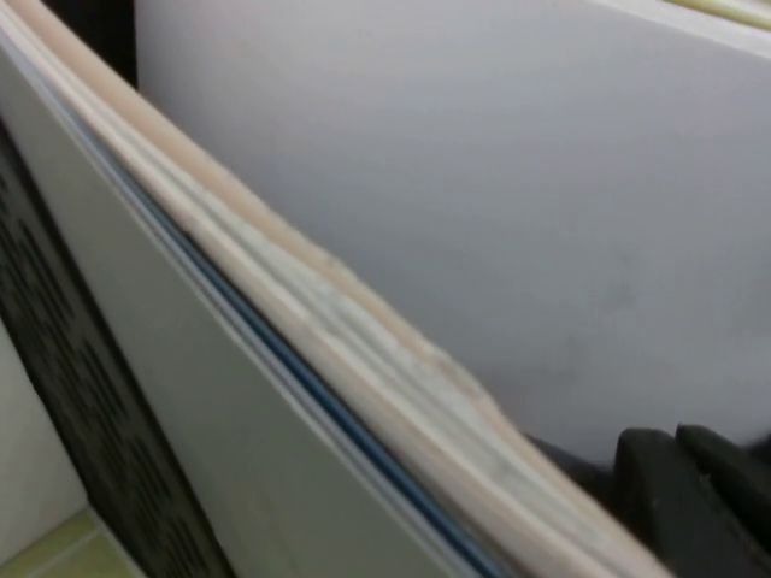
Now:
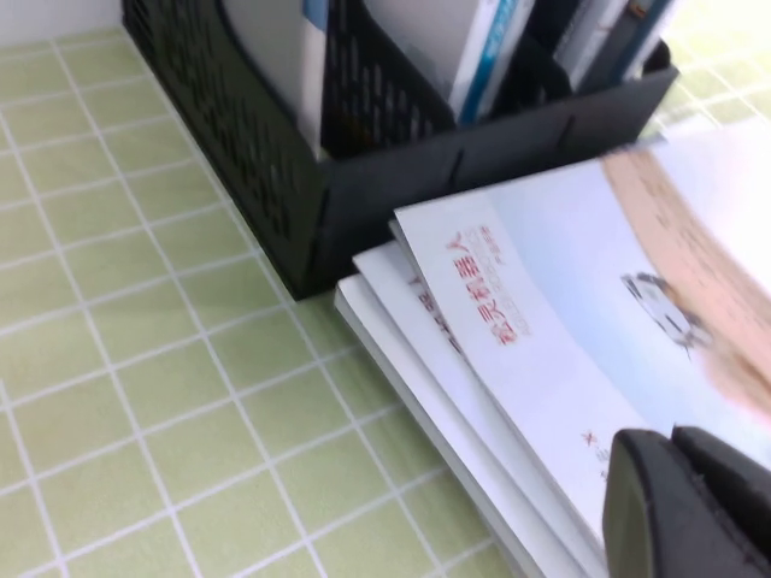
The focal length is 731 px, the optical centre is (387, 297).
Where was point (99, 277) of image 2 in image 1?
out of view
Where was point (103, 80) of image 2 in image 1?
out of view
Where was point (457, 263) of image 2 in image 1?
out of view
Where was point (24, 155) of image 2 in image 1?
out of view
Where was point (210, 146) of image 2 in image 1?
out of view
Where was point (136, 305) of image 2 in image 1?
out of view
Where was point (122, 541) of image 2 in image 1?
out of view
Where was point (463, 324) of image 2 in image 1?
out of view
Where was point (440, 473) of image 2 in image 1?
out of view
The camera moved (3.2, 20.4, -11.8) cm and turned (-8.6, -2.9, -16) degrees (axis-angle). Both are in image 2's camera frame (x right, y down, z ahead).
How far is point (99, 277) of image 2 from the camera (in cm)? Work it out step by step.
Match in image 1: out of view, so can't triangulate
Depth by eye ≈ 40.8 cm
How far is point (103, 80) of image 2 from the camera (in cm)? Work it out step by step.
Match in image 1: out of view, so can't triangulate
Depth by eye ≈ 50.5 cm
